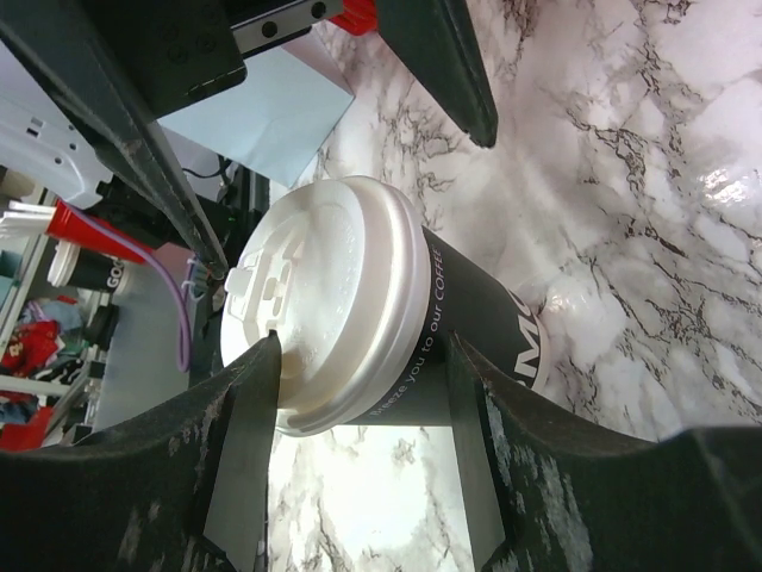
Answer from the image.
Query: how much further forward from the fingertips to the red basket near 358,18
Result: 14.5 in
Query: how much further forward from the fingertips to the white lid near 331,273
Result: 0.5 in
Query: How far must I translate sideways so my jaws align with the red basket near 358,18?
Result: 0.5 in to the left
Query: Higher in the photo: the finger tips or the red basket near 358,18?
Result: the red basket near 358,18
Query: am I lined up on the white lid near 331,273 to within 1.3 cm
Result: no
